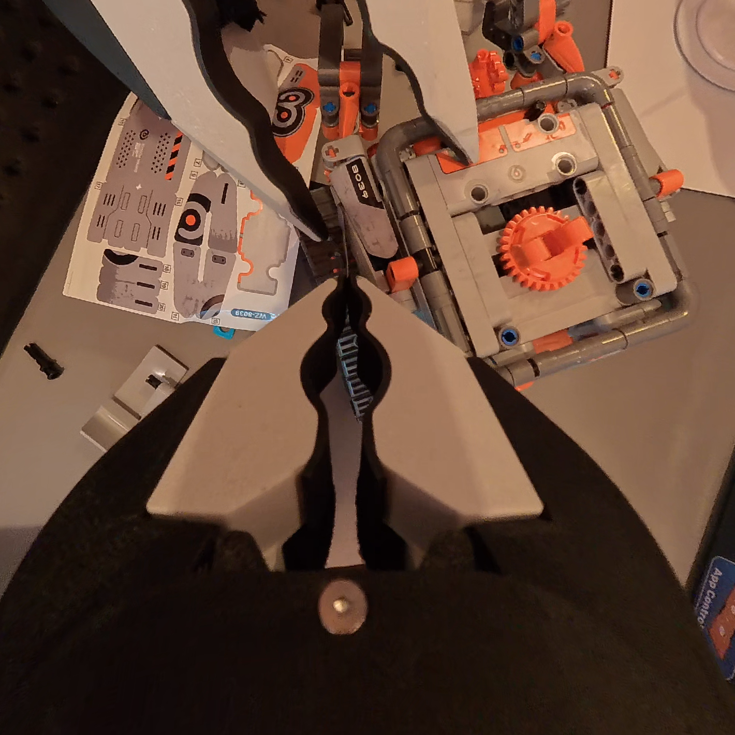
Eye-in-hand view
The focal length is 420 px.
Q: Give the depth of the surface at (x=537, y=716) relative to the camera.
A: Its depth is about 4.7 cm.
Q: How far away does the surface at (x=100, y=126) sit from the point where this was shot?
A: 22.0 cm from the camera.
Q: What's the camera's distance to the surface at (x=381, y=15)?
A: Maybe 9.5 cm.
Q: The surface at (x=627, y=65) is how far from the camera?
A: Close to 26.2 cm.
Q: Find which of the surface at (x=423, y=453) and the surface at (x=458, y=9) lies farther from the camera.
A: The surface at (x=458, y=9), it's more distant.
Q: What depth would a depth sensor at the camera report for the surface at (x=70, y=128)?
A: 21.1 cm, roughly.
